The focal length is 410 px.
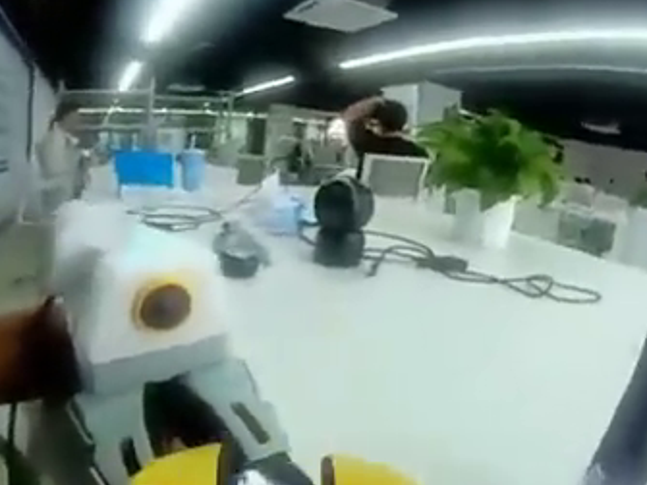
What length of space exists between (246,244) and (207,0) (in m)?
4.084

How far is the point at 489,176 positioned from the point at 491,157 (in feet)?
0.139

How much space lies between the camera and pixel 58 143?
7.930 ft

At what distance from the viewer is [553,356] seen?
37.8 cm

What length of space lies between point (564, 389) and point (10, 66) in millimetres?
4967

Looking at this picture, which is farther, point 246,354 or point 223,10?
point 223,10

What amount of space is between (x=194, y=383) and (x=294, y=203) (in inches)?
27.62

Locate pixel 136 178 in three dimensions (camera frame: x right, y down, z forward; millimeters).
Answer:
(-651, -228, 1311)

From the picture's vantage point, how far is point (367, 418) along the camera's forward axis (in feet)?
0.883

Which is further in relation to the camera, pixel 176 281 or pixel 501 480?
pixel 501 480

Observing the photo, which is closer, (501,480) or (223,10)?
(501,480)

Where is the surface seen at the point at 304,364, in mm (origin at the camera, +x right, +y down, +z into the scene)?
(-16, 104, 338)

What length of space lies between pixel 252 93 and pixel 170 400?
570.1 centimetres

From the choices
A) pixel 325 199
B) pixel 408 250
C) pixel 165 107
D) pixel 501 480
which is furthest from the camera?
pixel 165 107

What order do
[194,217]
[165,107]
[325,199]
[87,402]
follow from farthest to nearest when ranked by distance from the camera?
[165,107] > [194,217] > [325,199] > [87,402]

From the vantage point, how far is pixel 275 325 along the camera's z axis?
0.413 m

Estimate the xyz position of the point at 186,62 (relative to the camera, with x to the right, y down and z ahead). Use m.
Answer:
(-1.834, -2.486, 4.992)

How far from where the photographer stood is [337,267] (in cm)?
64.0

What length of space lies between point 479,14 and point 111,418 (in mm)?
4320

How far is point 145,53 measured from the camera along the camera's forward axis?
4814 millimetres

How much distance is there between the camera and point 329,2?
3453 mm

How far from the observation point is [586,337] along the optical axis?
43.0 cm

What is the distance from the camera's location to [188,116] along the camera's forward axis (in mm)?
5049
